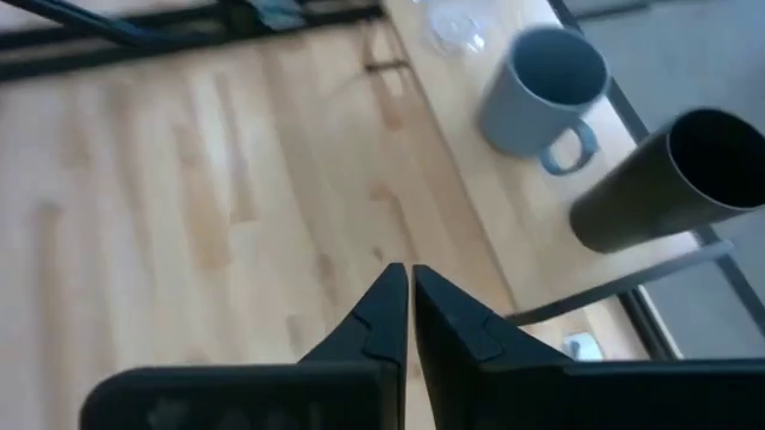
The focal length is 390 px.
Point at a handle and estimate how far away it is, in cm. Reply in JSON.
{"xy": [588, 141], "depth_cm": 30.0}
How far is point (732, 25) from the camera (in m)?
1.66
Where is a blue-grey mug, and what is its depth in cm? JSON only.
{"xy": [548, 87], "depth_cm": 35.6}
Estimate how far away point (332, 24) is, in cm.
60.6
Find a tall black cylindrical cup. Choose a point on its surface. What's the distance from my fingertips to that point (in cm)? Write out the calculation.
Where the fingertips would meet: at (419, 281), depth ≈ 10.9 cm
Tall black cylindrical cup: at (686, 183), depth ≈ 23.8 cm
Ahead = object depth - fingertip depth = 23.8 - 10.9 = 12.9 cm
Right of the fingertips ≈ 17.7 cm
Down from the fingertips ≈ -3.8 cm
Straight-line distance = √(ahead² + right² + down²) = √(12.9² + 17.7² + (-3.8)²) = 22.2 cm
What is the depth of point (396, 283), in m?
0.09
